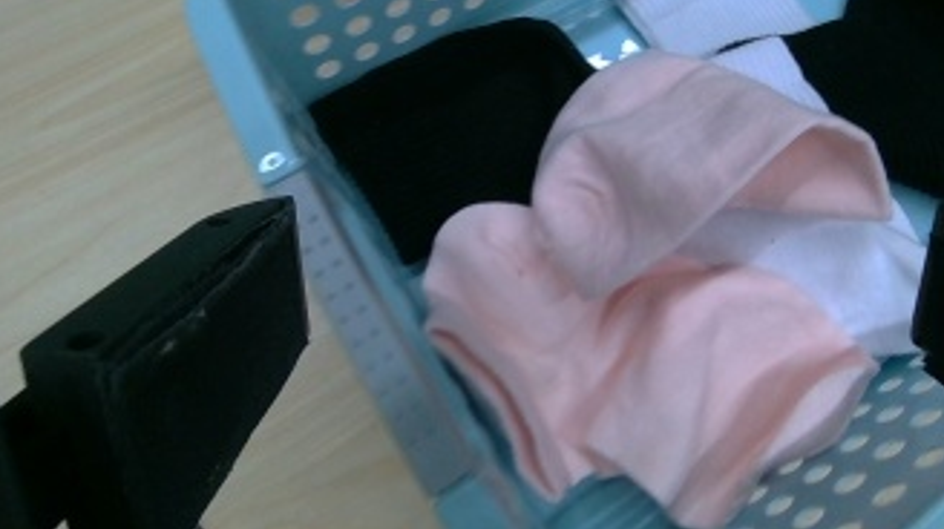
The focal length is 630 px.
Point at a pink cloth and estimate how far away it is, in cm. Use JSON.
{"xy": [663, 317], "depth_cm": 19.6}
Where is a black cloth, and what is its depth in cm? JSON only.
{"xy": [447, 125], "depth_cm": 23.4}
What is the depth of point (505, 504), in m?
0.137
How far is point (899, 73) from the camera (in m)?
0.250
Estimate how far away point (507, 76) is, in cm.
24.3
